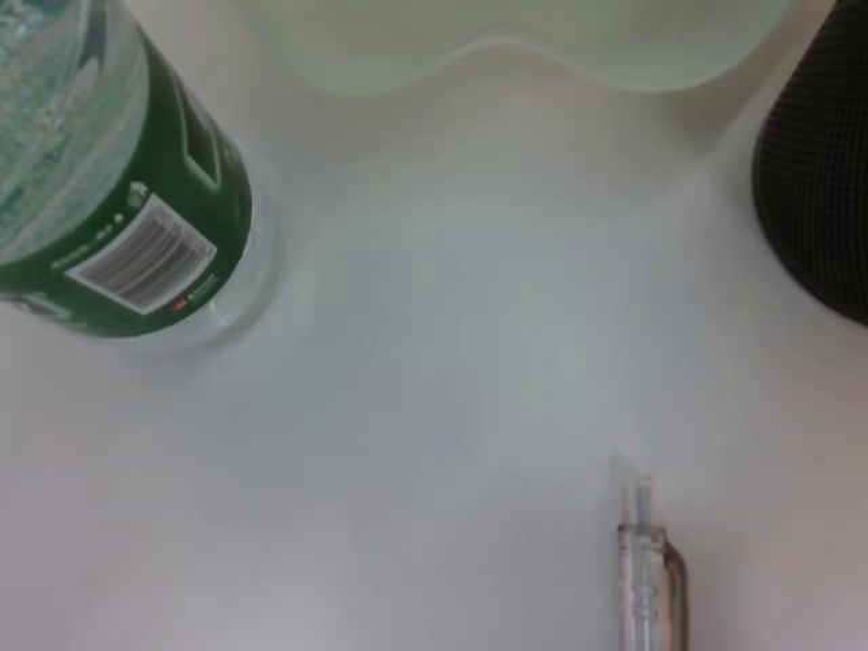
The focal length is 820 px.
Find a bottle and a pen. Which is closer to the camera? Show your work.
Bottle: at (115, 176), depth ≈ 13.8 cm
Pen: at (647, 570), depth ≈ 18.5 cm
Comparison: 13.8 < 18.5
Closer: bottle
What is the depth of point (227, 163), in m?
0.177
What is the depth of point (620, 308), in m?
0.207
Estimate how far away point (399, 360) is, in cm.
20.9
